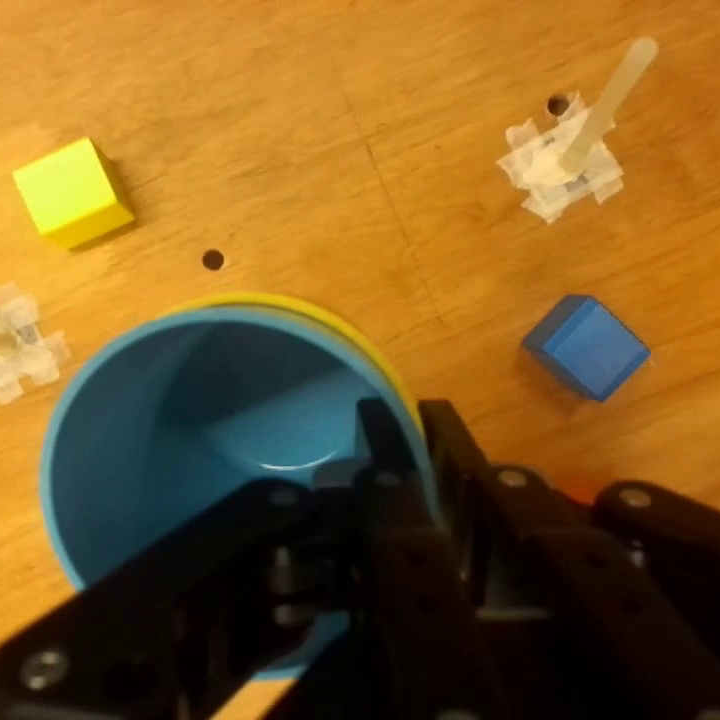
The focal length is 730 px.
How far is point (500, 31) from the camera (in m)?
0.305
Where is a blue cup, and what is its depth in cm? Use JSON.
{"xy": [207, 406], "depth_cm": 20.4}
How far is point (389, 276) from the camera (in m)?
0.318
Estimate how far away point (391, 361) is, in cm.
32.2
